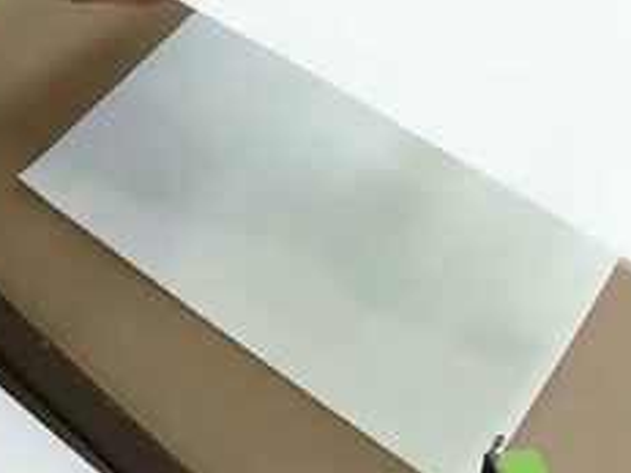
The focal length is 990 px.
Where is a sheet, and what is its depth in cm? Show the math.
Position in the image: (419, 299)
Edge pixels: (112, 93), (544, 381)
Size in the image = sqrt((544 - 112)^2 + (381 - 93)^2) = 519 px
True size ≈ 30.1 cm
Distance = focal length * true size / size in the image = 990 * 30.1 / 519 = 57.4 cm
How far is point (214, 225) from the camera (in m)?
0.545
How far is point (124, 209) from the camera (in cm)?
54.3
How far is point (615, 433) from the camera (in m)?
0.510
